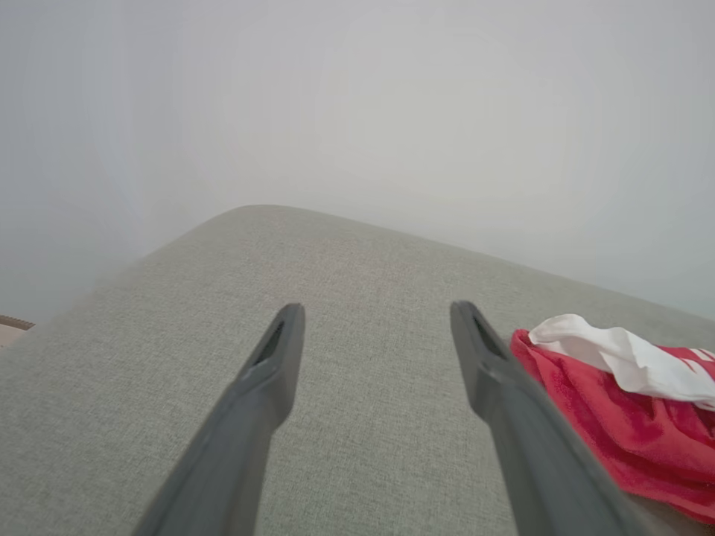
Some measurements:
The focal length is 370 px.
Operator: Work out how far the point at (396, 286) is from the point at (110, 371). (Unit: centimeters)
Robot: 24.7 centimeters
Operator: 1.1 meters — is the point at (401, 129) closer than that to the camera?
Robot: Yep
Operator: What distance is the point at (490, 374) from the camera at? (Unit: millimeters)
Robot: 74 millimeters
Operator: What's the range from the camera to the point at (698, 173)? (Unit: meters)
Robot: 0.522 meters
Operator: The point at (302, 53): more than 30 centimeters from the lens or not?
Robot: Yep
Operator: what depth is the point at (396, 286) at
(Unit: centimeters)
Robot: 37.8 centimeters
